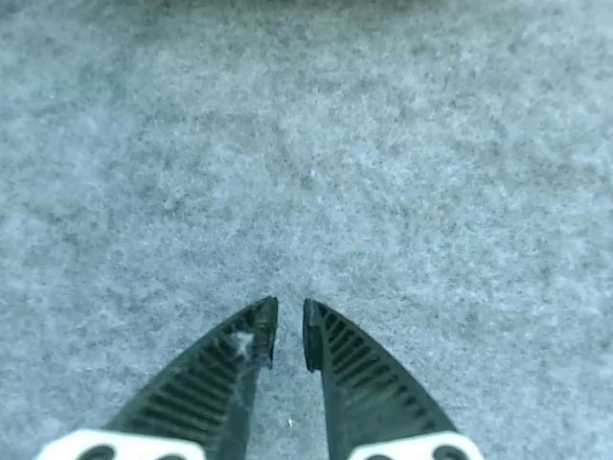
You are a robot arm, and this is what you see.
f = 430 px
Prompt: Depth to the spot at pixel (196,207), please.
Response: 14.5 cm

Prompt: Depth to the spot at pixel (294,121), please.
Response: 15.0 cm

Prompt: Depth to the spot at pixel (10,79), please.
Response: 15.3 cm

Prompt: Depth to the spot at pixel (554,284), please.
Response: 14.1 cm

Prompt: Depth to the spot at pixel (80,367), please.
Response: 13.6 cm

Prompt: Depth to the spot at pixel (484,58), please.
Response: 15.4 cm

